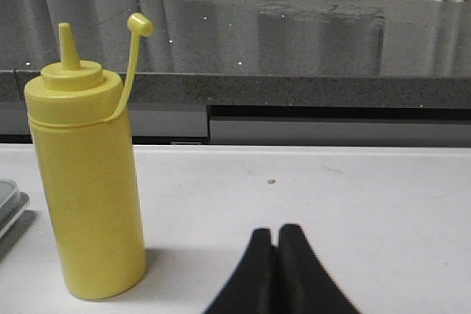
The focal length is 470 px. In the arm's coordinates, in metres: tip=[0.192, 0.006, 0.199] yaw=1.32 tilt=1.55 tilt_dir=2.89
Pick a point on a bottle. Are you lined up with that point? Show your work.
Bottle: pixel (87, 192)
Where the gripper would land if lowered straight down: below the image
Gap right in the image ≈ -0.135 m
Gap up in the image ≈ 0.187 m
Image right, in the arm's axes = (cos(yaw), sin(yaw)) = (cos(1.32), sin(1.32)) = (0.248, 0.969)
Image up, in the arm's axes = (-sin(yaw), cos(yaw)) = (-0.969, 0.248)
Move = gap right × image right + gap up × image up = -0.135 × (0.248, 0.969) + 0.187 × (-0.969, 0.248) = (-0.215, -0.084) m
Target = tip + move = (0.192, 0.006) + (-0.215, -0.084) = (-0.023, -0.078) m
Distance to move = √((-0.215)² + (-0.084)²) = 0.231 m
Lined up (within 0.02 m)? 0.231 ≥ 0.02, so no
